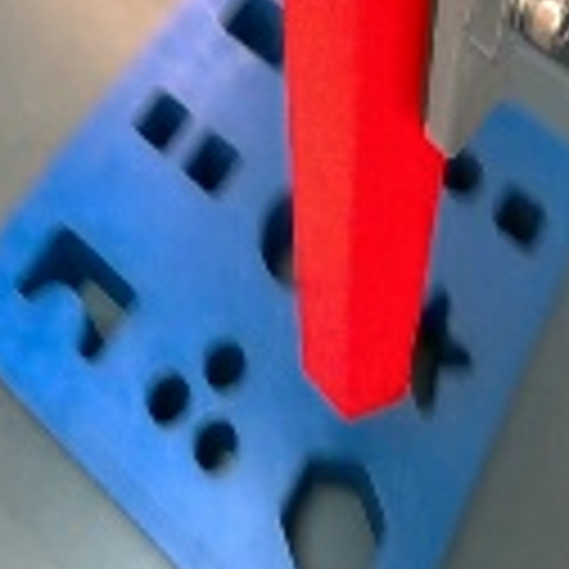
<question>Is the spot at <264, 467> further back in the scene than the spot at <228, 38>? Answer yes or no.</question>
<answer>No</answer>
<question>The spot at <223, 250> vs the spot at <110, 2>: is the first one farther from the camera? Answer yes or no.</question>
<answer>No</answer>
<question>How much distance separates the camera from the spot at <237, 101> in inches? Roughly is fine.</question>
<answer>About 14 inches</answer>
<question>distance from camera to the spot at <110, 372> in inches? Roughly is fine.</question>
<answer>About 13 inches</answer>
